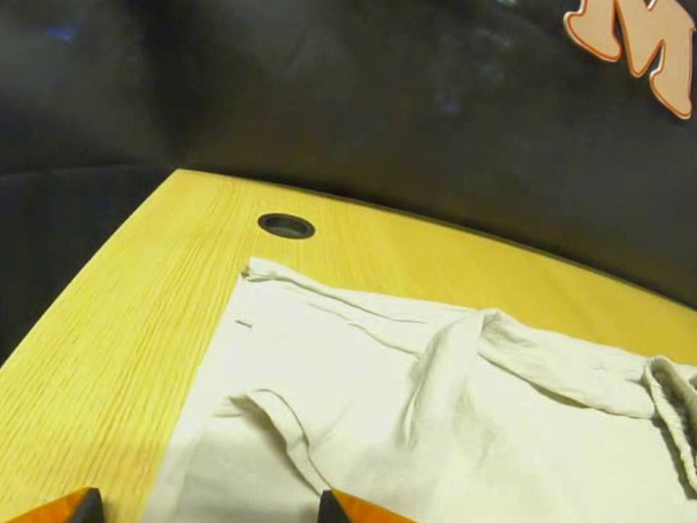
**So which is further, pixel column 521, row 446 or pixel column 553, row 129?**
pixel column 553, row 129

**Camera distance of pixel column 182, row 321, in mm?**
212 mm

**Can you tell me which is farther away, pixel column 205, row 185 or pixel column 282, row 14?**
pixel column 205, row 185

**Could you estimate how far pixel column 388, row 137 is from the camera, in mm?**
460 mm

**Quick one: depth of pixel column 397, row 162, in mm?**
480 mm

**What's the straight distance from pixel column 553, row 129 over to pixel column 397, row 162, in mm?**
215 mm

